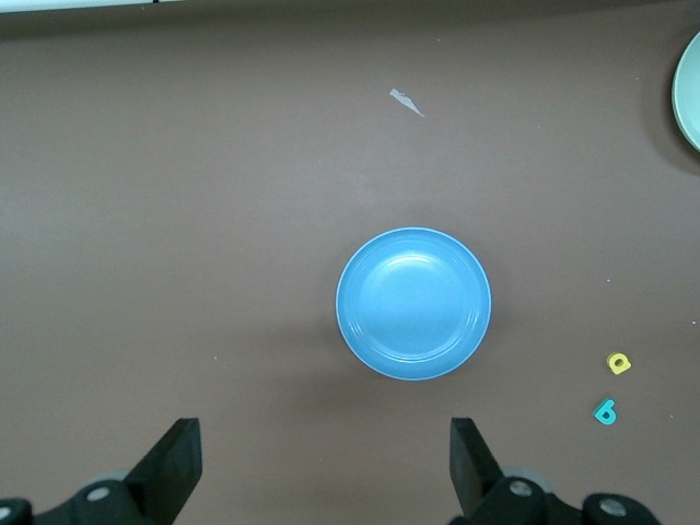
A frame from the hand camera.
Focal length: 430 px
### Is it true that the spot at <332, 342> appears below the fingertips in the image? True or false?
False

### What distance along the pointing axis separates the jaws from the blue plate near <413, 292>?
Around 396 mm

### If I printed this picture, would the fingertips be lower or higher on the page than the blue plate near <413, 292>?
Lower

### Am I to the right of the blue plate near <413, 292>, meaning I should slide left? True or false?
False

